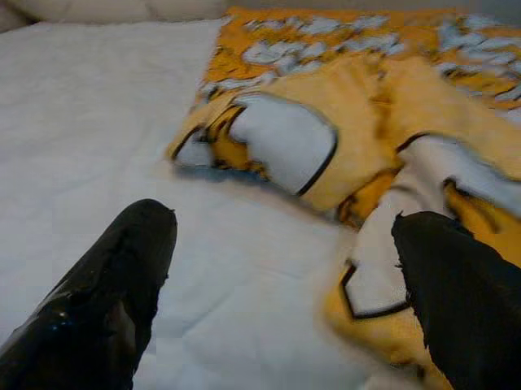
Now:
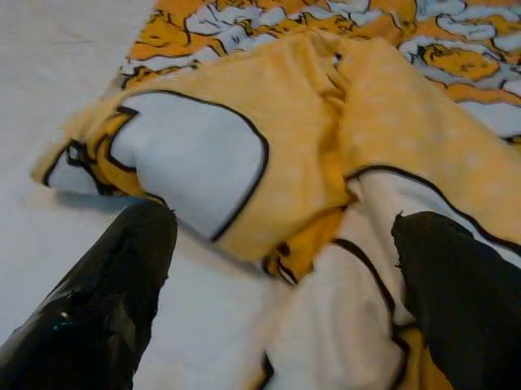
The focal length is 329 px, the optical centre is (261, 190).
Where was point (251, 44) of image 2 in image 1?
[303, 68]
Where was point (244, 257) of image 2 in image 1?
[321, 206]
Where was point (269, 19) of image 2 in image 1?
[314, 50]
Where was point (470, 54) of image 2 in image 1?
[489, 75]
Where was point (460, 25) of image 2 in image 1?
[479, 54]
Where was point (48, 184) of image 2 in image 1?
[175, 159]
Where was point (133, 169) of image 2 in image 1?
[244, 144]
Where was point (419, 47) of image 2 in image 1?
[444, 71]
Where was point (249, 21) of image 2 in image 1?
[298, 52]
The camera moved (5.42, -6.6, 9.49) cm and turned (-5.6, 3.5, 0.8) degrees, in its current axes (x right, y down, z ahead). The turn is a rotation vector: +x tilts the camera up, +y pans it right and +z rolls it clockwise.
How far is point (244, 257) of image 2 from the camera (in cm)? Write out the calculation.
Same point in image 1: (321, 206)
Lens distortion: small
Corrected for the turn = (321, 206) rotated by (5.6, -3.5, -0.8) degrees = (300, 173)
Parallax in y = 173 - 257 = -84 px
Pixels from centre = 173 - 190 = -17 px
Depth = (focal length × move down - pixels from centre × move ahead) / parallax = (329 × (-6.6) - (-17) × 9.49) / (-84) = (-2171.4 - (-161.33)) / (-84) = -2010.07 / (-84) = 23.9 cm
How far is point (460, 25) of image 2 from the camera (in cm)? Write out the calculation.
Same point in image 1: (479, 54)
Lens distortion: small
Corrected for the turn = (479, 54) rotated by (5.6, -3.5, -0.8) degrees = (458, 18)
Parallax in y = 18 - 25 = -7 px, too small to triangulate
Depth ≈ 66.2 cm
